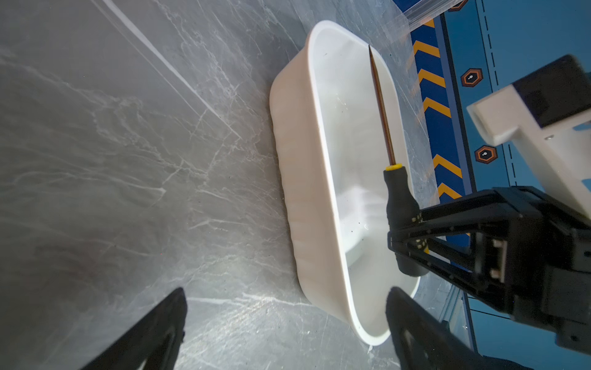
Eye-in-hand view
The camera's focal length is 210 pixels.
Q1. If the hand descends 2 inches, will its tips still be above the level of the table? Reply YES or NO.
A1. YES

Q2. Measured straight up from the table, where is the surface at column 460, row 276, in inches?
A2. 4.5 inches

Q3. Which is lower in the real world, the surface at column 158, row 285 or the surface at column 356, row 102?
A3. the surface at column 158, row 285

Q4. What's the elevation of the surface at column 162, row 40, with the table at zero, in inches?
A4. 0.0 inches

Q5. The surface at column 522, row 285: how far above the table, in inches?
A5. 5.7 inches

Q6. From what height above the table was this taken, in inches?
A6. 5.9 inches

